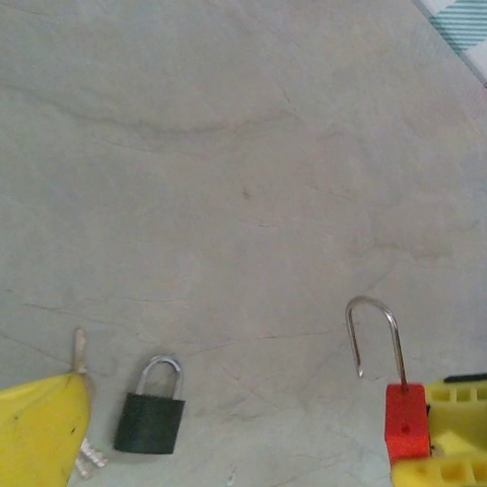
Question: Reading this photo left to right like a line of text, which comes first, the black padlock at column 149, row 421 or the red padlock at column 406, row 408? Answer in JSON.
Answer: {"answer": "the black padlock"}

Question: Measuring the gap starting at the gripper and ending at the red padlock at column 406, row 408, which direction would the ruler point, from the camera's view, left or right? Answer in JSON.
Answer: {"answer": "right"}

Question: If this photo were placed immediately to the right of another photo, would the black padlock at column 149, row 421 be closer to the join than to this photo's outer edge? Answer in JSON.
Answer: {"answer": "yes"}

